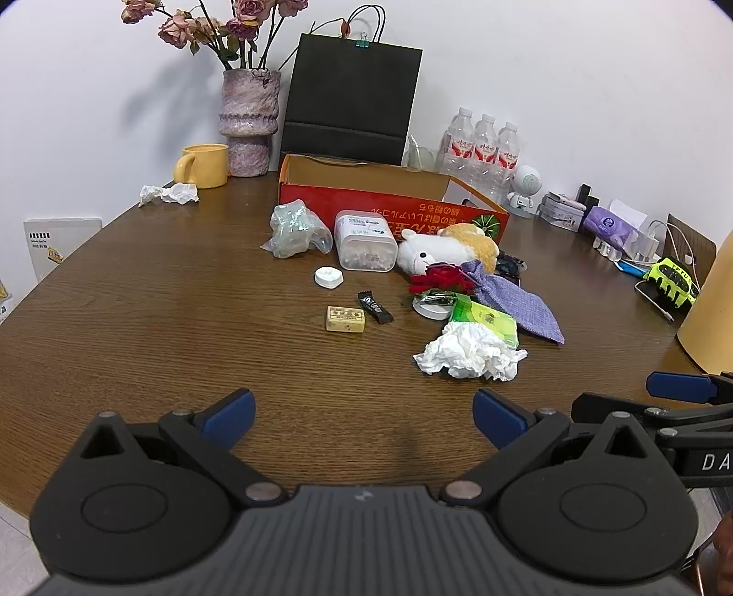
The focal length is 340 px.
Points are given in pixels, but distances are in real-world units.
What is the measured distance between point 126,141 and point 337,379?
0.894 m

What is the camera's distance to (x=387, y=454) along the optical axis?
19.6 centimetres

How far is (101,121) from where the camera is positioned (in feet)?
2.031

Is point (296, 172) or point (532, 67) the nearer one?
point (296, 172)

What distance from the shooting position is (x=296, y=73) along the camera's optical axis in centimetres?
55.8

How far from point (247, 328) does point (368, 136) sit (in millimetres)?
526

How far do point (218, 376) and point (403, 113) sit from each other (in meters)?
0.612

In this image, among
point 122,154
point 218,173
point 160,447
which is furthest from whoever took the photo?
point 122,154

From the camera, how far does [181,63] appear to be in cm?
58.4

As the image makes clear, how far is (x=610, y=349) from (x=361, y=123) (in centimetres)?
59.6

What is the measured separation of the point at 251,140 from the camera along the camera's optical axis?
629 millimetres

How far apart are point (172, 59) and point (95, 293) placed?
693mm

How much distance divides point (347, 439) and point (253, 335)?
118 millimetres

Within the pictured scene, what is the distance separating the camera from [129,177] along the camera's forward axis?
72.3 cm

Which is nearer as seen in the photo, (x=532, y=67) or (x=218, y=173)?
(x=218, y=173)

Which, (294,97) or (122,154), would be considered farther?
(122,154)

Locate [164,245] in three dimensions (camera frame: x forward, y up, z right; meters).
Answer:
(0.370, 0.076, -0.249)

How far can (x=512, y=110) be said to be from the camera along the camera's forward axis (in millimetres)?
706

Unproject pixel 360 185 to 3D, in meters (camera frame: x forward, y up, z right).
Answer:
(0.624, 0.231, -0.007)

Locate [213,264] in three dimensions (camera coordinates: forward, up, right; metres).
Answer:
(0.349, 0.046, -0.166)

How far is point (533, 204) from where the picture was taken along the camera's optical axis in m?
0.797

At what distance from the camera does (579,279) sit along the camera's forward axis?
1.657 feet

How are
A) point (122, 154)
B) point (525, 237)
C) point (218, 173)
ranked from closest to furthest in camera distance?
point (218, 173)
point (525, 237)
point (122, 154)
